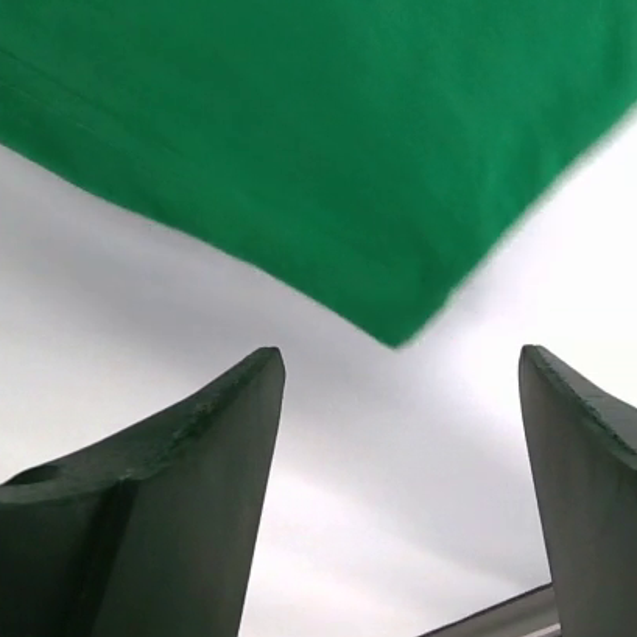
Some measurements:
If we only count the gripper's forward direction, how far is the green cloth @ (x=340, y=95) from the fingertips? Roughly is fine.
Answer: 0.04 metres
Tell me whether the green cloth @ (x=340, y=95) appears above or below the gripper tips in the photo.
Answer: Above
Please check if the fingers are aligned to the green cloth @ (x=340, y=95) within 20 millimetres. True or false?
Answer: False
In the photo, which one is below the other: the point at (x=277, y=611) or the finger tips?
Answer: The point at (x=277, y=611)
